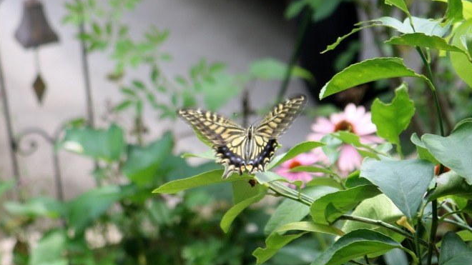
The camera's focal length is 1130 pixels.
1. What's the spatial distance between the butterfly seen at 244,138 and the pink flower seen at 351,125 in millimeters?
260 millimeters.
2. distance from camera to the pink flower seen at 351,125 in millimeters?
998 millimeters.
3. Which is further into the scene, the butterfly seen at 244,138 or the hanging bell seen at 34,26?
The hanging bell.
